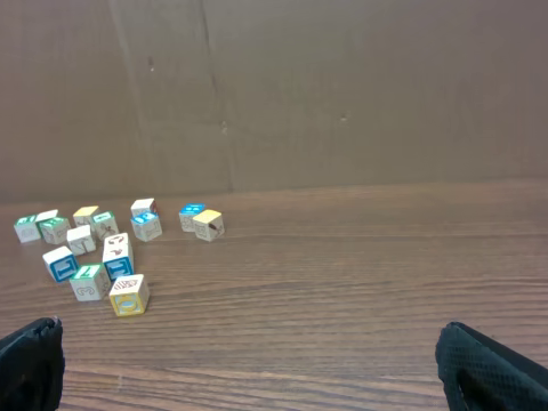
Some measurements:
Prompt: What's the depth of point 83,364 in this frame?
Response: 33.1 cm

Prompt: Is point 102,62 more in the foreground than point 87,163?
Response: yes

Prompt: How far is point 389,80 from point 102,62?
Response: 45.0 cm

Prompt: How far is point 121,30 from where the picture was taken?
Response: 55.6 cm

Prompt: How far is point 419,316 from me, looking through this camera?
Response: 34.4 cm

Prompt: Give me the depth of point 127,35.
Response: 55.9 cm

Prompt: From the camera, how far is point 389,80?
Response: 54.3 cm

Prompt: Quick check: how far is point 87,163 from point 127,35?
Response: 24.8 cm

